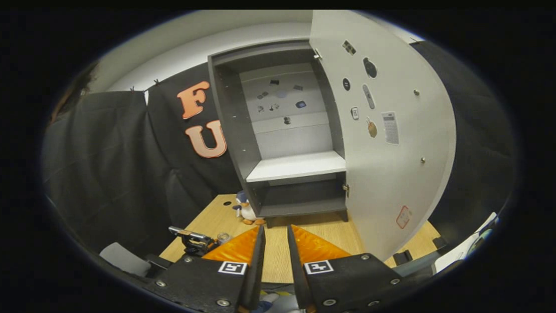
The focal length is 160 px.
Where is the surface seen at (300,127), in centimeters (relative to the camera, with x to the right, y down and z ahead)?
(12.3, -18.0, 83.0)

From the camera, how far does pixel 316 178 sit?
96.0 centimetres

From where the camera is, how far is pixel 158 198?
3.308 feet

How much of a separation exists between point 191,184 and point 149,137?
57.1 centimetres

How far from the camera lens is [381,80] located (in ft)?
0.58

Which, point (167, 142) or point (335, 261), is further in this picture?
point (167, 142)

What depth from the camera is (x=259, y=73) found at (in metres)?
0.76

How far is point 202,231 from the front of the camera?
0.71 metres

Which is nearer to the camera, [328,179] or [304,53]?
[304,53]

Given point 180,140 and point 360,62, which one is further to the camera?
point 180,140

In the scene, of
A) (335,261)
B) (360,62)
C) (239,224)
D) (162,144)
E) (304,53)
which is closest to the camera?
(335,261)

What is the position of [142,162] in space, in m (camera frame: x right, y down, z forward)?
(-1.067, 0.034, 0.916)

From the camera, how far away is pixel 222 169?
3.815ft

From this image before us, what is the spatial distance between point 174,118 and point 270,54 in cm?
94.2

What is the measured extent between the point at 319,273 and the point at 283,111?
2.725ft

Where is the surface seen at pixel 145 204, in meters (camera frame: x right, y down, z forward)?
(-1.149, 0.450, 0.949)

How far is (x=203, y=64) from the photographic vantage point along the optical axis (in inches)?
37.46

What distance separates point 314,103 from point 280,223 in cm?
72.8

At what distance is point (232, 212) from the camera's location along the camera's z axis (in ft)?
2.93

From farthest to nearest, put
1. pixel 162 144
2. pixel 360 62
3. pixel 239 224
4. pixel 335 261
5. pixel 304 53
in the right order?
1. pixel 162 144
2. pixel 239 224
3. pixel 304 53
4. pixel 360 62
5. pixel 335 261

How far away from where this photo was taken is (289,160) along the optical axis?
795mm

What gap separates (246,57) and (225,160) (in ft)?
2.77

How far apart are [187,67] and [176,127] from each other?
596 mm
